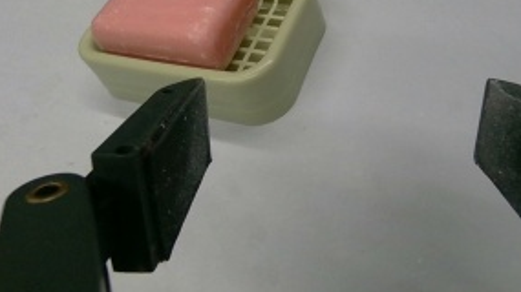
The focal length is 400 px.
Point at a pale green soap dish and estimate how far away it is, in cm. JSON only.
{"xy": [253, 90], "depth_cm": 18.2}
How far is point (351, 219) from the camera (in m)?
0.163
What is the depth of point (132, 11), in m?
0.203
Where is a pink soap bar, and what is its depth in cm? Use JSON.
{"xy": [174, 19], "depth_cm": 19.3}
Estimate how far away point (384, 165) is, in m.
0.174
